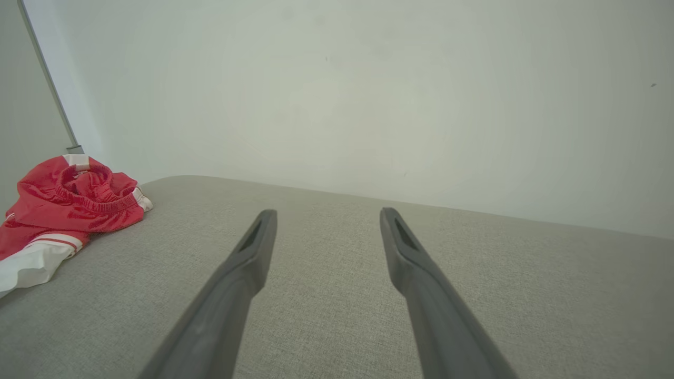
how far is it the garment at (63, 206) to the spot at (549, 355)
23.7 in
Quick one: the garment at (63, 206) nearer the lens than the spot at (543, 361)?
no
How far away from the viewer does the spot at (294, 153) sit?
27.3 in
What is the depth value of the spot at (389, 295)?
10.3 in
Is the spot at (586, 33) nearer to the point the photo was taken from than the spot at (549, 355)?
no
